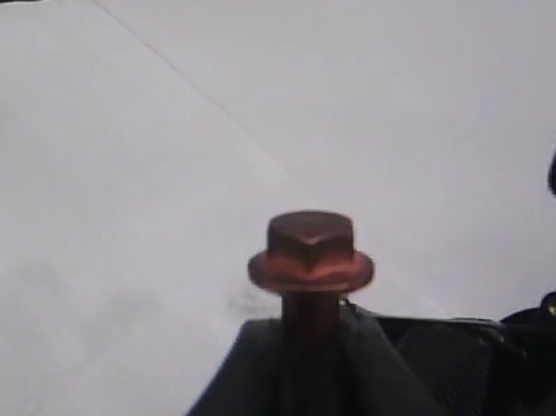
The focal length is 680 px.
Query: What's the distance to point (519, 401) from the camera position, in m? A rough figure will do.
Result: About 0.19 m
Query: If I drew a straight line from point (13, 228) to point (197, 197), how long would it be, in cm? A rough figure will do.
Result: About 16 cm
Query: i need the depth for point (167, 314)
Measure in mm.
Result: About 475 mm
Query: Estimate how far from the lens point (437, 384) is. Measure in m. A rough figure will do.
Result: About 0.18 m
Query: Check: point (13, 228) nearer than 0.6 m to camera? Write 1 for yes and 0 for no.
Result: 1
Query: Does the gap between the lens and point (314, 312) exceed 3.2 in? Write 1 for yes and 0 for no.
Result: 1
